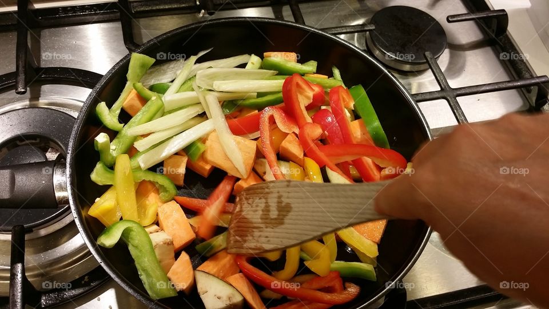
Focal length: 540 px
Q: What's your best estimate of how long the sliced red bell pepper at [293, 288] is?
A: 9.0 centimeters
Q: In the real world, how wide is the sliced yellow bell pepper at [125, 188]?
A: 1.4 centimeters
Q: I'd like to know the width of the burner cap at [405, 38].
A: 5.9 centimeters
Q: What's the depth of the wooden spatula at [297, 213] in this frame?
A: 35.3 centimeters
